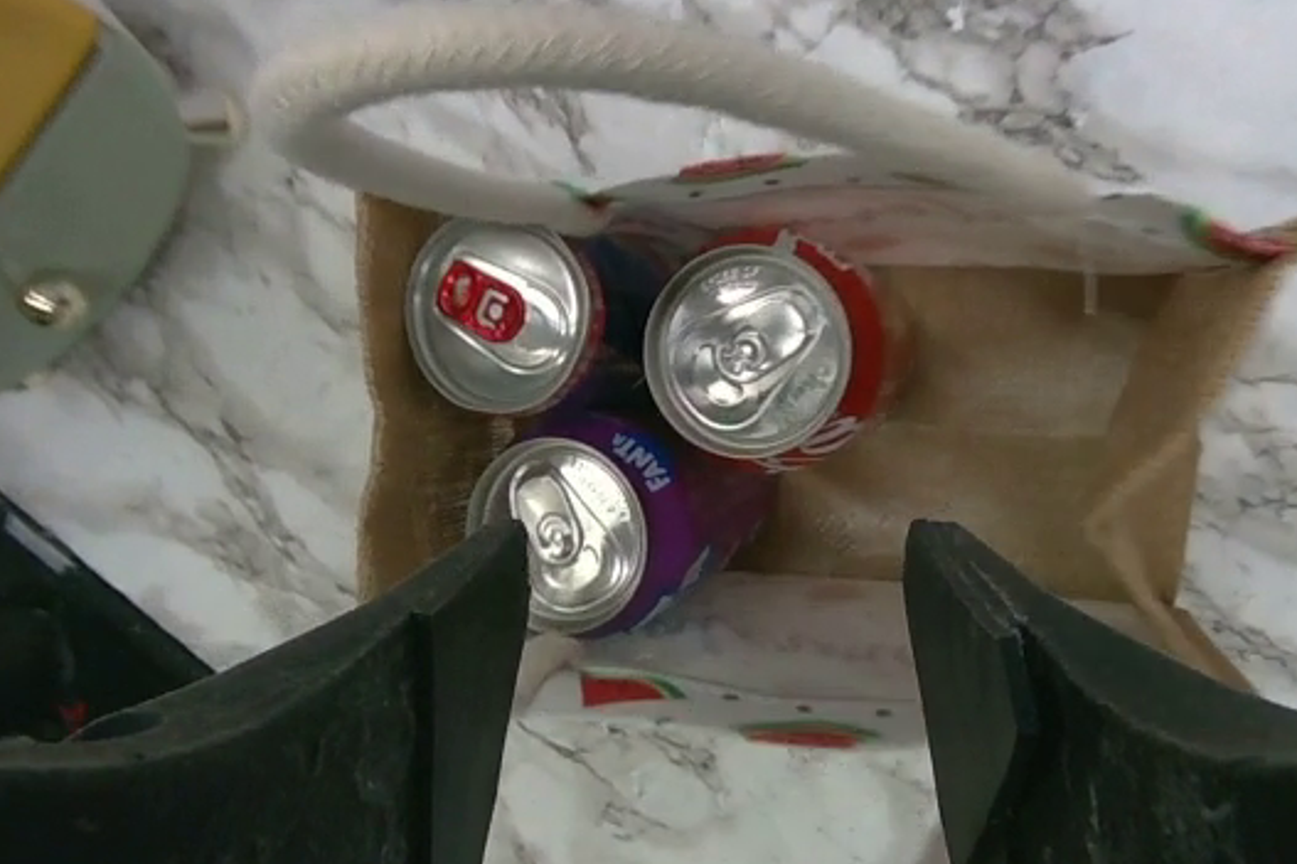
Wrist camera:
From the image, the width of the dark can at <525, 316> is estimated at 6.0 centimeters.
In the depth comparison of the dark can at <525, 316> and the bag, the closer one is the dark can.
